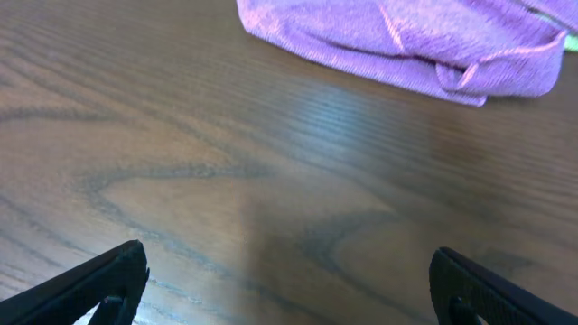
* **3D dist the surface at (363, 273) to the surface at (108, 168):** 16.2 centimeters.
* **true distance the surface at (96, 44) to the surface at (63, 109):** 5.8 centimeters.
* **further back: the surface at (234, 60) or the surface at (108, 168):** The surface at (234, 60).
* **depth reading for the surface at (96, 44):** 21.6 centimeters.
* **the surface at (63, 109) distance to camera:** 19.3 centimeters.
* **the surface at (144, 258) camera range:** 9.6 centimeters.
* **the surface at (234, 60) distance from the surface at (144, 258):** 15.9 centimeters.
